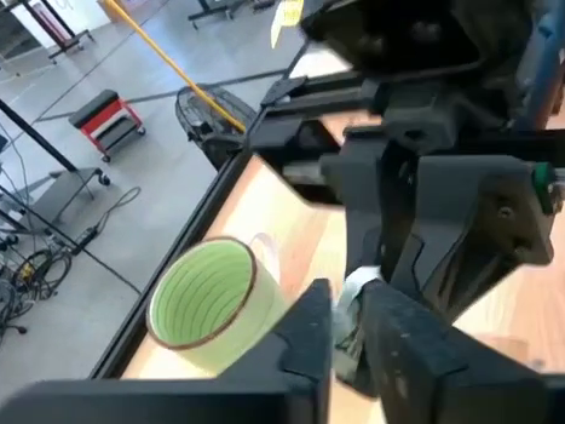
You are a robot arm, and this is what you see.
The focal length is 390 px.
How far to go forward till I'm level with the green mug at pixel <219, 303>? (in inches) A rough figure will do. Approximately 7 in
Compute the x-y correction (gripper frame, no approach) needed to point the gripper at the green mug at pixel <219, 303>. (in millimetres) Left by 84 mm and down by 121 mm
